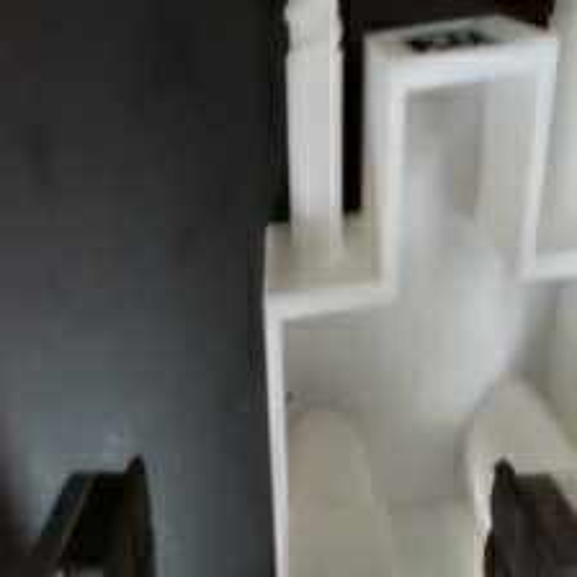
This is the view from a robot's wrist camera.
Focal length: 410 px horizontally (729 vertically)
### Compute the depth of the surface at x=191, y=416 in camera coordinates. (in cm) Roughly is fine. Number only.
15

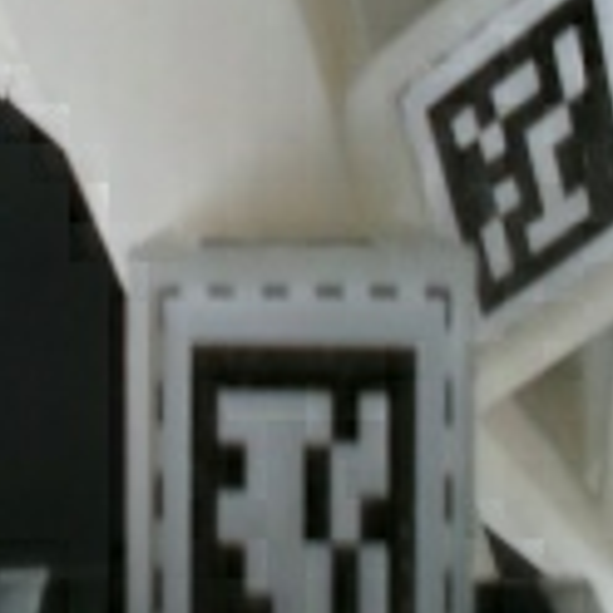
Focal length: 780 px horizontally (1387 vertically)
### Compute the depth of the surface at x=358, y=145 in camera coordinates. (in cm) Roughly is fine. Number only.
10

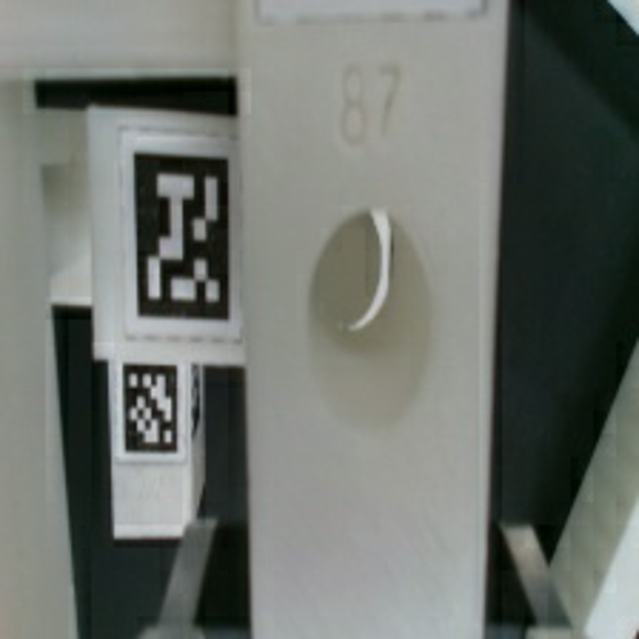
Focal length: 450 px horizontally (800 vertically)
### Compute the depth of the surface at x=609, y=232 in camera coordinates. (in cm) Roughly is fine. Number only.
20

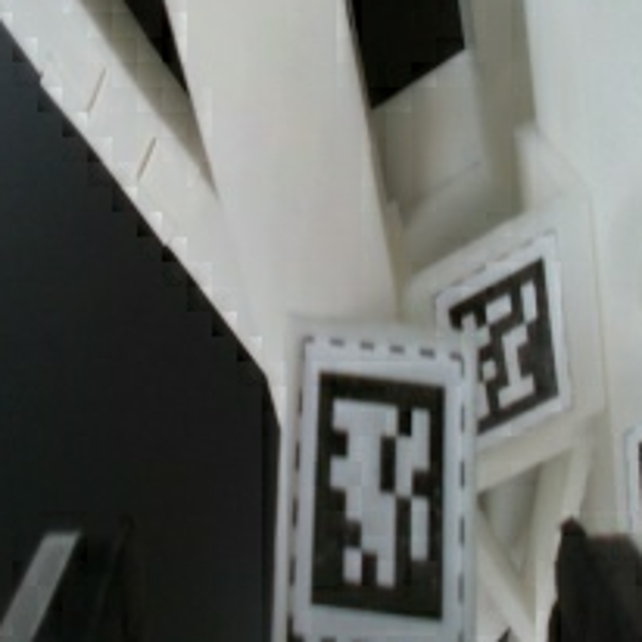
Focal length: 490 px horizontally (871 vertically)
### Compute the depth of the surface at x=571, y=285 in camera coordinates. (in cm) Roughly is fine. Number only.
10

